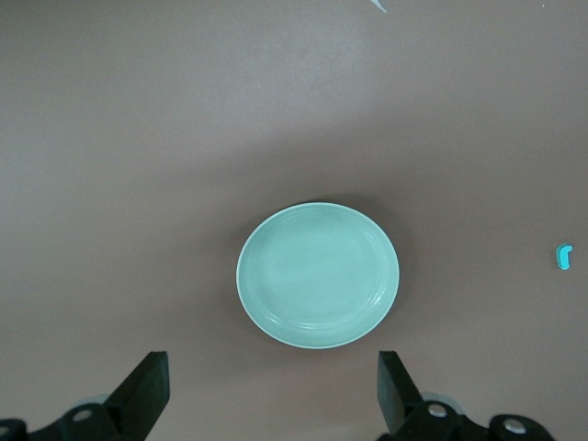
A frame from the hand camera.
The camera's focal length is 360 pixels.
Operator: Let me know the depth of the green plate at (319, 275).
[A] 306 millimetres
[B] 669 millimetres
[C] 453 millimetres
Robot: C
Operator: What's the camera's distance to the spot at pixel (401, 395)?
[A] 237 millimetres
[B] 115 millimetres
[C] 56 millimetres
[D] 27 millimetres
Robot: B
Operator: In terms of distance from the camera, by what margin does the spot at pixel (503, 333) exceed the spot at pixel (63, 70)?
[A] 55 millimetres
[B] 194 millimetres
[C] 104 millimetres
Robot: C
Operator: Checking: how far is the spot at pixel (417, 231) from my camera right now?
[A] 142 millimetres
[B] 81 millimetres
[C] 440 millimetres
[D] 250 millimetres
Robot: C
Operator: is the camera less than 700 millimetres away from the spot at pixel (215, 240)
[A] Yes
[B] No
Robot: A
